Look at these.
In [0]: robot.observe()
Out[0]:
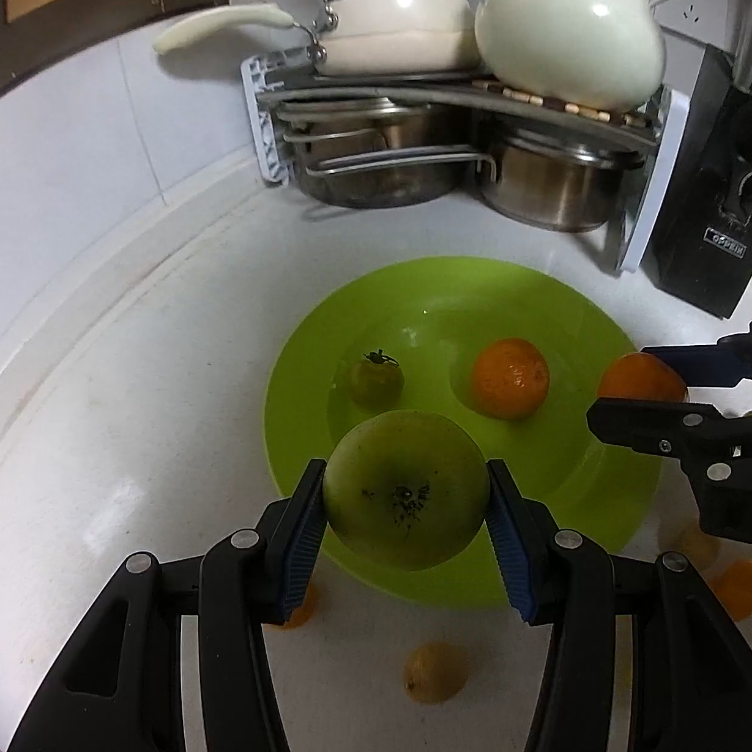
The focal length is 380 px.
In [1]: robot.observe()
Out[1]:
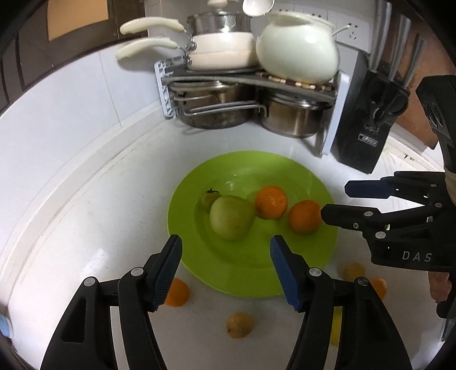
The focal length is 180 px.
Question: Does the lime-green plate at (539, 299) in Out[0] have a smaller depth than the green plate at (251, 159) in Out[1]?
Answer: yes

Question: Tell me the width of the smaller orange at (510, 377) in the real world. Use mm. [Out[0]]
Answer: 39 millimeters

